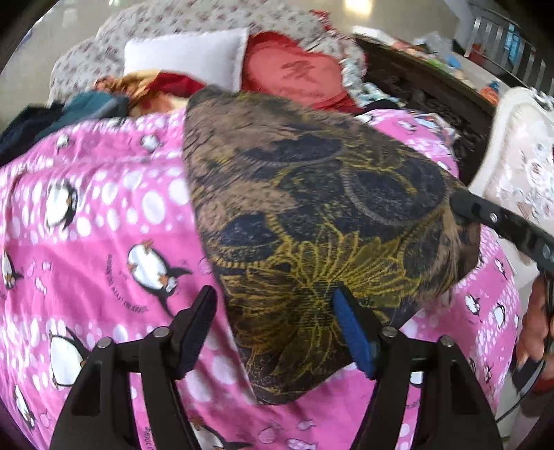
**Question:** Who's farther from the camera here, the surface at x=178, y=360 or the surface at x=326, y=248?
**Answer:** the surface at x=326, y=248

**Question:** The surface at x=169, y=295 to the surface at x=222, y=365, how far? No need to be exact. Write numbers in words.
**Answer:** six centimetres

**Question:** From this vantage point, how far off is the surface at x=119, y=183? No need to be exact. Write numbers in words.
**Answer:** fourteen centimetres

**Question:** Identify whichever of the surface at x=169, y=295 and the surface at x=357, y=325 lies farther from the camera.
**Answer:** the surface at x=169, y=295

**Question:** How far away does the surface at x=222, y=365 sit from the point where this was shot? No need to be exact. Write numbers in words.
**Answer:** twelve centimetres

